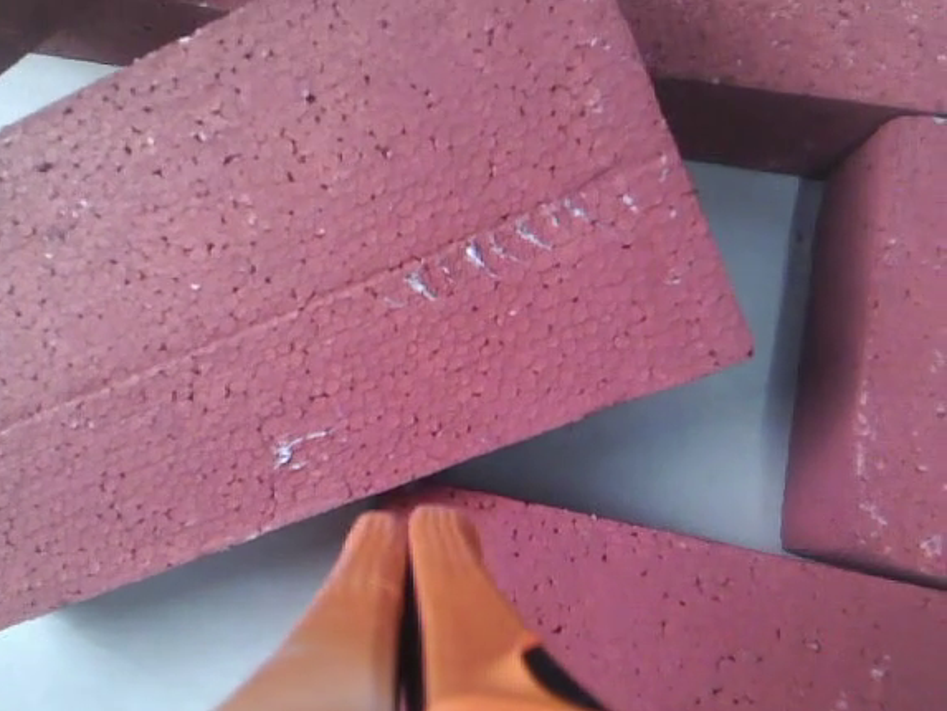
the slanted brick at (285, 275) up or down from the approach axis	Up
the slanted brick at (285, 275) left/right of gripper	Left
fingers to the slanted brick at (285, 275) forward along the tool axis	9cm
